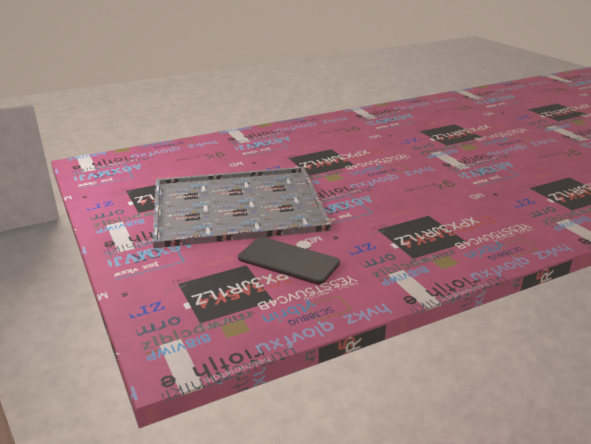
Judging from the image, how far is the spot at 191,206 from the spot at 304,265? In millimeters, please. about 278 mm
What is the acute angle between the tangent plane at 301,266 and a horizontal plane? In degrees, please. about 0 deg
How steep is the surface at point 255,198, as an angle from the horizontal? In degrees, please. about 0 deg
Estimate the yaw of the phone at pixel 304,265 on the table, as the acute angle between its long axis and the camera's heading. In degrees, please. about 61 deg
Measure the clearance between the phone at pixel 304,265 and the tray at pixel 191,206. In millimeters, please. about 10 mm
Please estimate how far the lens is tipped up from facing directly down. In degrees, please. about 61 deg
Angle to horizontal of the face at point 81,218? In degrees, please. about 0 deg
